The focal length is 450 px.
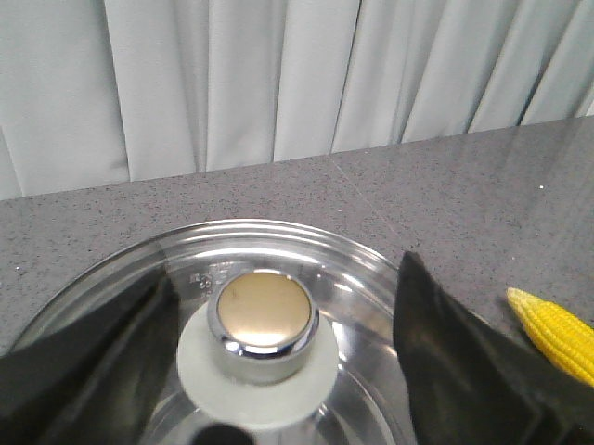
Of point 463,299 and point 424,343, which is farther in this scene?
point 463,299

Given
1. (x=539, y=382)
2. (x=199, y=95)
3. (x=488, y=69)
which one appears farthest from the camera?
(x=488, y=69)

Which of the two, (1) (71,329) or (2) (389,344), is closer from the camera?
(1) (71,329)

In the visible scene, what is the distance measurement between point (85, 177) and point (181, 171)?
11.0 cm

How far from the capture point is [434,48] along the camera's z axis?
2.073 feet

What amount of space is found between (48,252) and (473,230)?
1.556ft

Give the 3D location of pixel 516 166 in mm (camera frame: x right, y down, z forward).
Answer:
(336, -55, 704)

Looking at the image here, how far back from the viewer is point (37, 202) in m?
0.509

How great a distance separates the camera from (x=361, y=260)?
0.291m

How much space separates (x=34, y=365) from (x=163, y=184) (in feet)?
1.686

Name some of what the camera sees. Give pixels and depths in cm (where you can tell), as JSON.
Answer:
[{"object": "clear glass lid", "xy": [353, 269]}, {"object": "round chrome knob", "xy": [264, 320], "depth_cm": 17.7}]

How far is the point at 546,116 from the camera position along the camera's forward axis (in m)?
0.844

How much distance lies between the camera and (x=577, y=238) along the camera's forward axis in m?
0.570

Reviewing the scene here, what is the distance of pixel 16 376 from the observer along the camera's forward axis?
6.6 cm

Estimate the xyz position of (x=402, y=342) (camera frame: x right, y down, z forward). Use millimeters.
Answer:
(24, 32, 103)

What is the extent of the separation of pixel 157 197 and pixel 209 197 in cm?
6.0

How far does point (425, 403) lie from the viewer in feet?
0.292

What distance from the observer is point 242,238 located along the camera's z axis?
29.6cm
